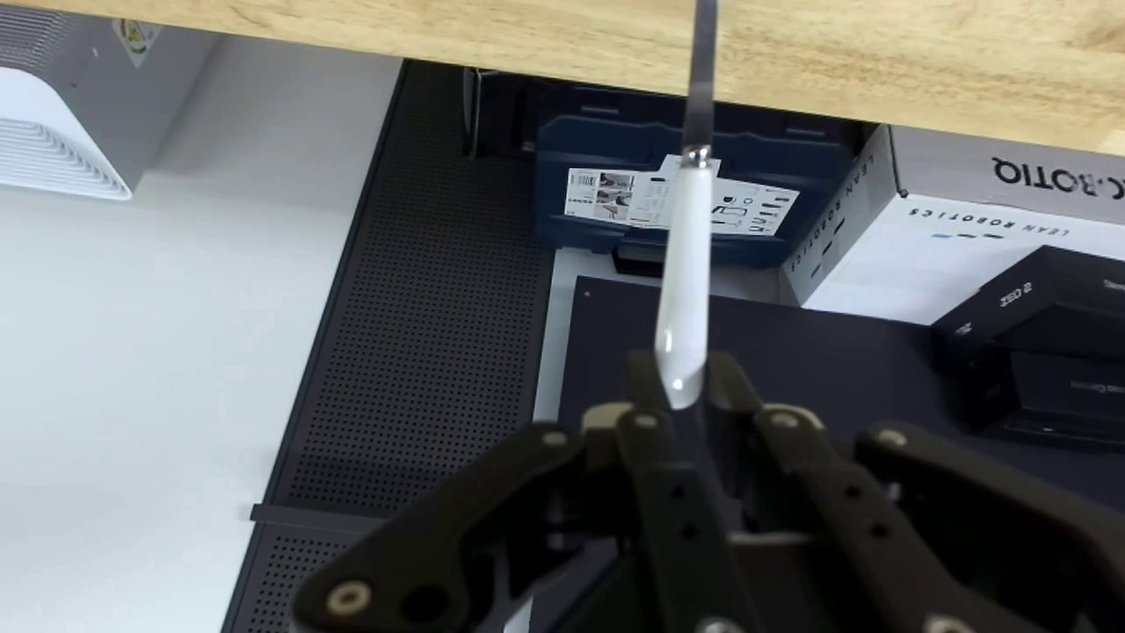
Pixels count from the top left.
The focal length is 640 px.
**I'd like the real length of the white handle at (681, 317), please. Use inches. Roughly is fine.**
About 2 in.

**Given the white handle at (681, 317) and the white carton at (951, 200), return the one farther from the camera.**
The white carton.

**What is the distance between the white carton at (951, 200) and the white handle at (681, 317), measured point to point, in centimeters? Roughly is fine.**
About 66 cm.

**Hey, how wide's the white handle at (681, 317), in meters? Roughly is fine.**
About 0.01 m.

